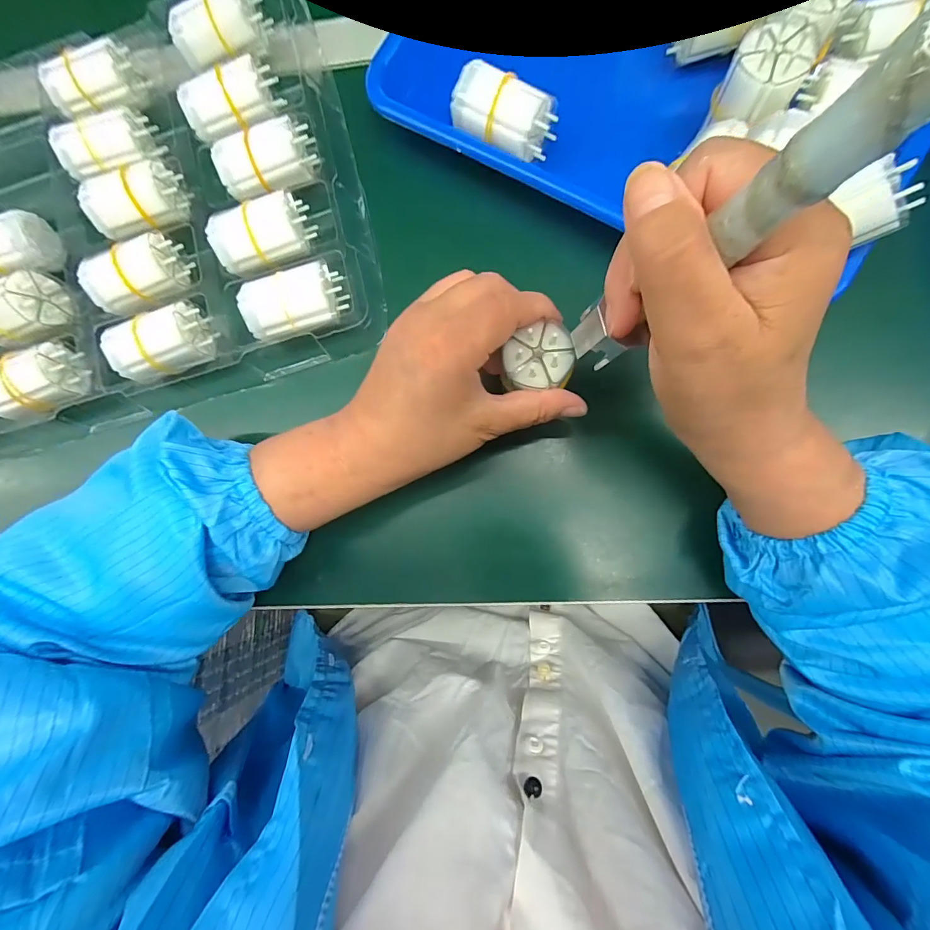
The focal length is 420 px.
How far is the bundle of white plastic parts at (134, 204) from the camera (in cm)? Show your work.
Edge pixels: (83, 212), (186, 187)
True size: about 7.4 cm
Apparent size = sqrt((186 - 83)^2 + (212 - 187)^2) = 106 px
Depth = focal length * true size / apparent size = 420 * 7.4 / 106 = 29.3 cm
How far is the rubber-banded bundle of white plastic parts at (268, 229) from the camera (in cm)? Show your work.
Edge pixels: (210, 246), (308, 208)
True size: about 7.0 cm
Apparent size = sqrt((308 - 210)^2 + (246 - 208)^2) = 105 px
Depth = focal length * true size / apparent size = 420 * 7.0 / 105 = 28.0 cm
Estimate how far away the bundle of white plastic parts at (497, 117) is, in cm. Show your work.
Edge pixels: (451, 91), (554, 139)
True size: about 7.1 cm
Apparent size = sqrt((554 - 451)^2 + (139 - 91)^2) = 114 px
Depth = focal length * true size / apparent size = 420 * 7.1 / 114 = 26.2 cm
